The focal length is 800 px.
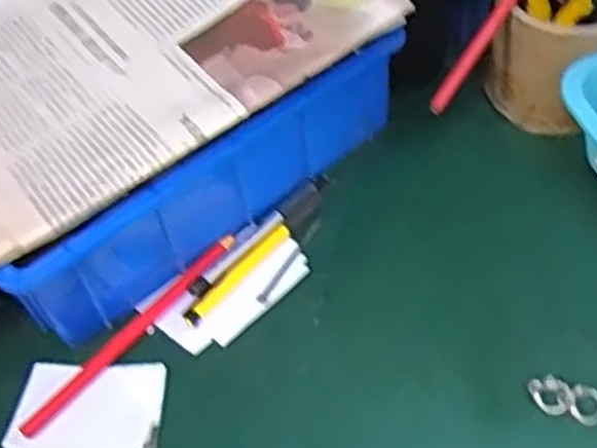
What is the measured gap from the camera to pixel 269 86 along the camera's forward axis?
459 mm

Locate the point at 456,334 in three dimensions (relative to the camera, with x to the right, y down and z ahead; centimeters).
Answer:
(9.5, 6.7, 47.4)

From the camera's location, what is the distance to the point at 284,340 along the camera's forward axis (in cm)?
48.6

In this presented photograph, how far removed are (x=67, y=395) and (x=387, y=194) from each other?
0.239 m

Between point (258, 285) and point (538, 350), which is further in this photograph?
point (258, 285)

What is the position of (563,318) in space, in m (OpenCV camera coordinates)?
(0.163, 0.058, 0.477)

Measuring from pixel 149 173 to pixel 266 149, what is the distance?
0.270ft

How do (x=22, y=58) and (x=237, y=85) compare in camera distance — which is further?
(x=22, y=58)

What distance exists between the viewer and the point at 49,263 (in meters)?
0.439

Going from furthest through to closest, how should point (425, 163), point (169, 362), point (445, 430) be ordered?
point (425, 163)
point (169, 362)
point (445, 430)

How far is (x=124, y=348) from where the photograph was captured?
489 mm

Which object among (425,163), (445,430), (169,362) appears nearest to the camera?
(445,430)

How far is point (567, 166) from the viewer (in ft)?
1.847

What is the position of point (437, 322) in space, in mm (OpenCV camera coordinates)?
(85, 60, 481)

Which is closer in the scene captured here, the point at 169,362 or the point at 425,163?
the point at 169,362

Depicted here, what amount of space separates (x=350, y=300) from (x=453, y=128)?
170mm

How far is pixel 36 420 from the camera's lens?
0.464 meters

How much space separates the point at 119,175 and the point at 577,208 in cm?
30.5

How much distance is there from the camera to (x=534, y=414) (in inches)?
17.04

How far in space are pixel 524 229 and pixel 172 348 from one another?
0.242m

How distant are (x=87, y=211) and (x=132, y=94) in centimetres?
8.3

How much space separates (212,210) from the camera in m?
0.505

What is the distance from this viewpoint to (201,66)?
0.483 m
